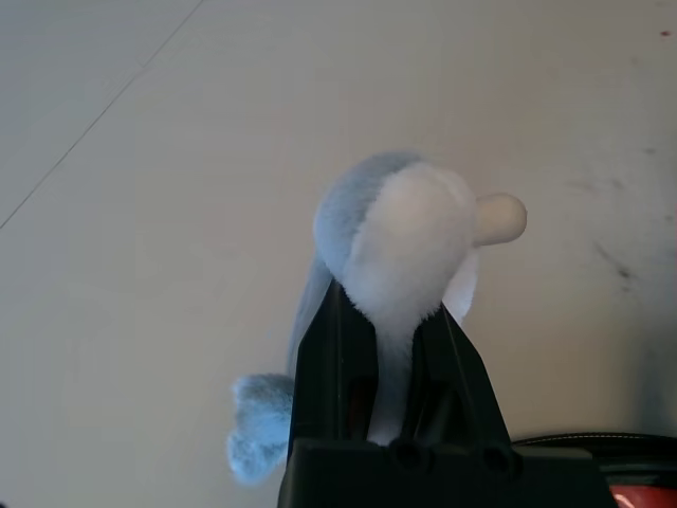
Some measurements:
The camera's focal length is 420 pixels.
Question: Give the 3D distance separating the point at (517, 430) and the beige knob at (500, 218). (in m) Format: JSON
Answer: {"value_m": 0.091}

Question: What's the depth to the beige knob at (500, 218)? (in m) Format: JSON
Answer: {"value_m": 0.192}

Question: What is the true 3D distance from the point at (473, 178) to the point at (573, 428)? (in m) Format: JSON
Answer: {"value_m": 0.120}

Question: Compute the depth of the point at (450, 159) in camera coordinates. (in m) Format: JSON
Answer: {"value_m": 0.221}

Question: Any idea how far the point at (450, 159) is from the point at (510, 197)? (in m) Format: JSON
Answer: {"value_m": 0.040}

